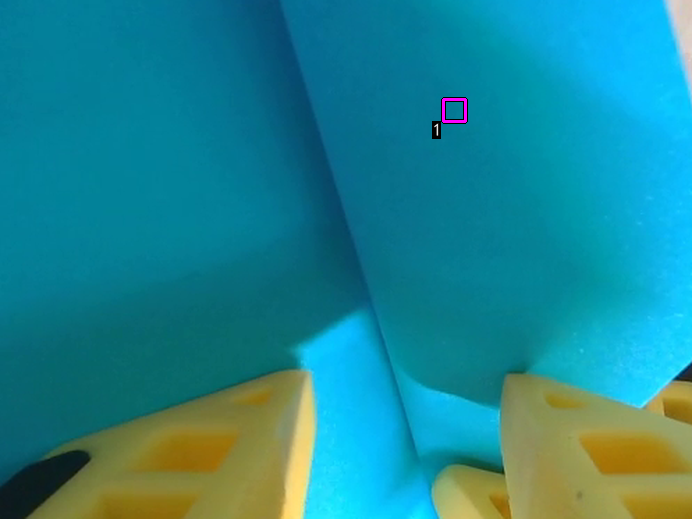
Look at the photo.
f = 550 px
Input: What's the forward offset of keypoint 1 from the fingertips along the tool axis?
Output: 0.6 cm
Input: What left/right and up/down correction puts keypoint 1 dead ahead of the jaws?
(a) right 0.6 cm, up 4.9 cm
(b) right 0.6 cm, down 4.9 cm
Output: a
